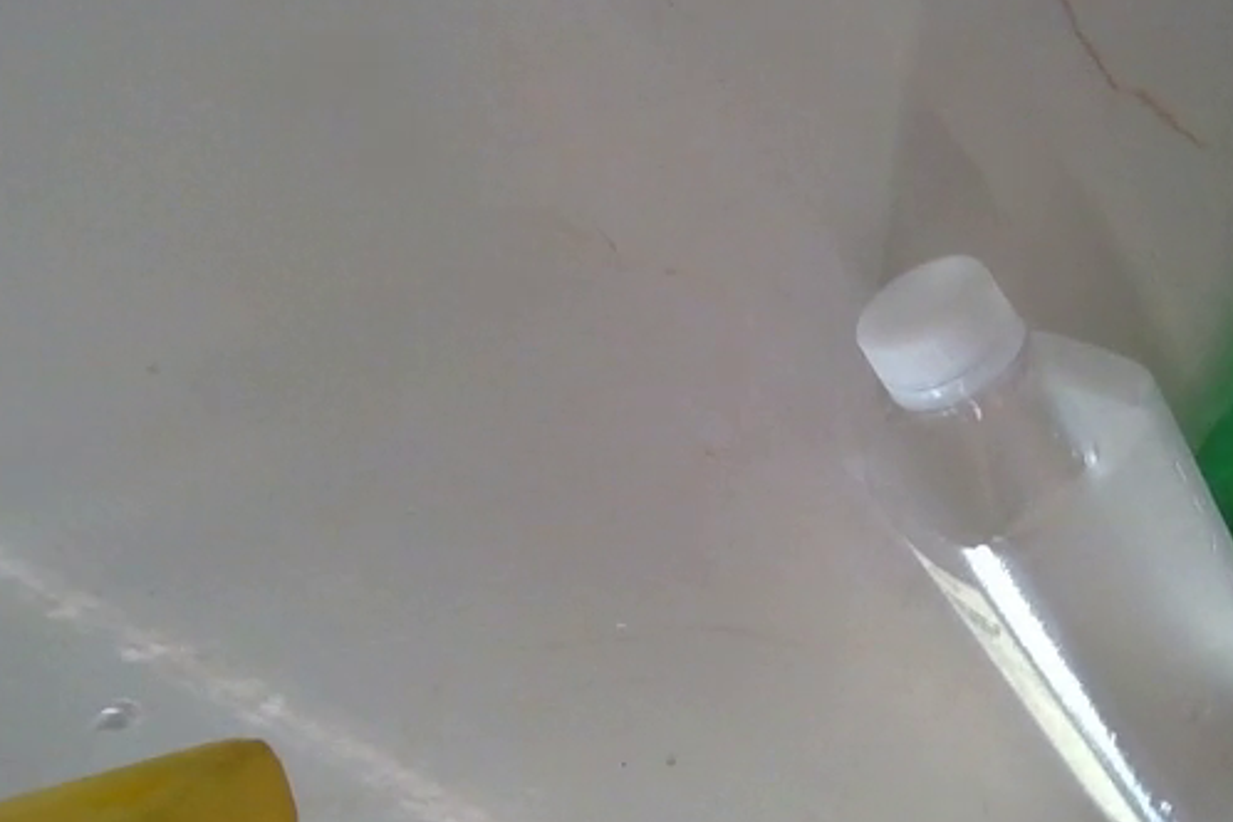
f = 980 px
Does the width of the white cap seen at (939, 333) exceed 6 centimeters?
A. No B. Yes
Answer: A
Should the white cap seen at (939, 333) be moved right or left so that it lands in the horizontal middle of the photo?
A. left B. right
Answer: A
